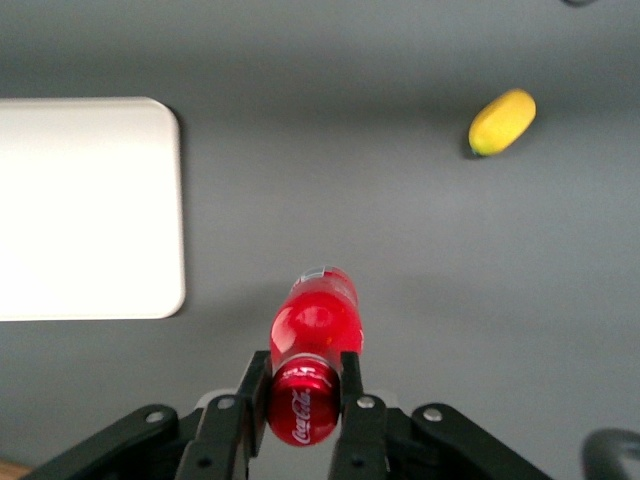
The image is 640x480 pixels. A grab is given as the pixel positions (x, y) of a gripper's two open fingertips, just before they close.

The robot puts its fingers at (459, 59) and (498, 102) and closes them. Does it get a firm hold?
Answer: No

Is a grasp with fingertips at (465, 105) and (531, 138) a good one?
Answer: Yes

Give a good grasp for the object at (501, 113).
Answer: [[476, 106], [515, 144]]

